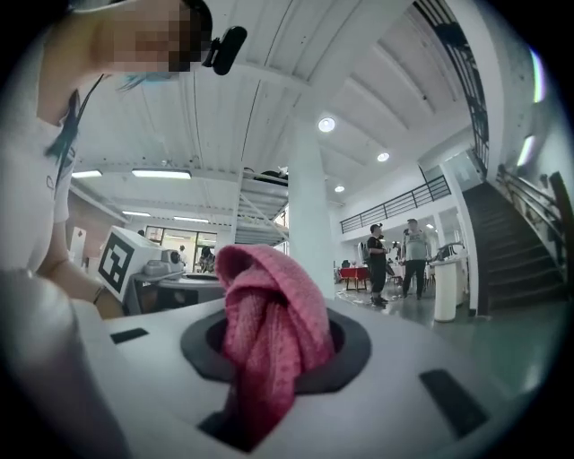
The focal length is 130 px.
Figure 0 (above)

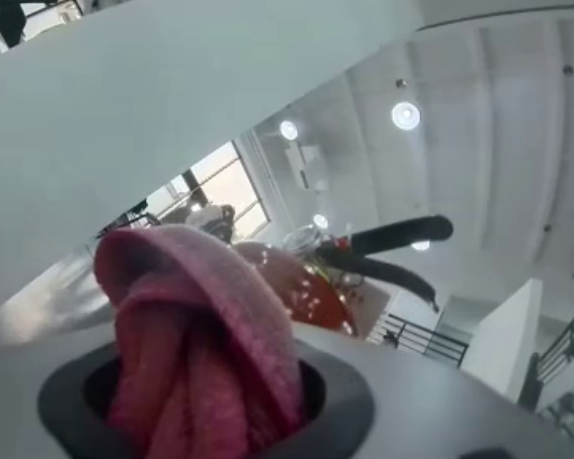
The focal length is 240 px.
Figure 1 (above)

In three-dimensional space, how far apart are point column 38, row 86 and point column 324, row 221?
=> ~25.8 feet.
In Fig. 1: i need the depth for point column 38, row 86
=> ~0.6 feet.
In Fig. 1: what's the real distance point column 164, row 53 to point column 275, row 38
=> ~0.8 feet.
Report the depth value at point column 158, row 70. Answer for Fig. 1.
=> ~0.9 feet.
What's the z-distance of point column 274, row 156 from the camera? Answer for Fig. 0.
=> ~6.9 feet.
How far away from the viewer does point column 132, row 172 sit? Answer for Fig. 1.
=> ~0.9 feet.
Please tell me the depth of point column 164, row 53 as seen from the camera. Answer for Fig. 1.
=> ~0.9 feet.
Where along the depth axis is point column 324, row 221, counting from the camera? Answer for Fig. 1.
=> ~25.8 feet.
